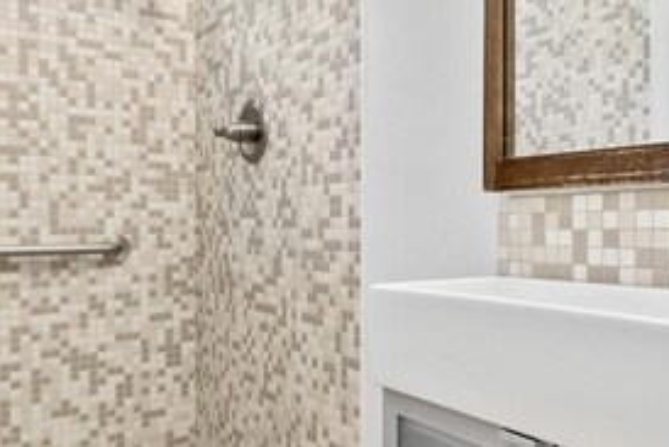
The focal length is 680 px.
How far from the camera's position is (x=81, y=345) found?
1946mm

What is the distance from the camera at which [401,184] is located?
4.31ft

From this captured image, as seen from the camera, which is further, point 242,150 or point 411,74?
point 242,150

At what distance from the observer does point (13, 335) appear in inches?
73.3

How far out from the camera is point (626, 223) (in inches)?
39.5

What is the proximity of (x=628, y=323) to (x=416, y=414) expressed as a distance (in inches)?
15.8

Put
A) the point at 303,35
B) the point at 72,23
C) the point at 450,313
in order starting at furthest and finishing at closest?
1. the point at 72,23
2. the point at 303,35
3. the point at 450,313

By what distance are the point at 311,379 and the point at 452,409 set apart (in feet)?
2.37

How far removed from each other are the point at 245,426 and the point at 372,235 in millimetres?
765

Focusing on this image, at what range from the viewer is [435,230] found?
50.6 inches

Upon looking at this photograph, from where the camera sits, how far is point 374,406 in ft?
4.36

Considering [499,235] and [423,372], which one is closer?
[423,372]

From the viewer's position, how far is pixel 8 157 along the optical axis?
1843 mm

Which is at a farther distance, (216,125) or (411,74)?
(216,125)

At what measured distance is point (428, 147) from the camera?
1.29 m

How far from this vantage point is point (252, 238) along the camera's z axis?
179 centimetres

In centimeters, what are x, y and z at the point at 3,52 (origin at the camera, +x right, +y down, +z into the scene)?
(-84, -44, 183)

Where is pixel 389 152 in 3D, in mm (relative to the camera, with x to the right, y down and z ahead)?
(113, -138, 1324)

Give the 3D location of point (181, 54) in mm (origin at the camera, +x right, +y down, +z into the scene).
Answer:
(-448, -505, 2091)

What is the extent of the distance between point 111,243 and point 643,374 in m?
1.62

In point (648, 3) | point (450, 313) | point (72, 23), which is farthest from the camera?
point (72, 23)

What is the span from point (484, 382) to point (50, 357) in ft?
4.80

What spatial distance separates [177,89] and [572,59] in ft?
4.26
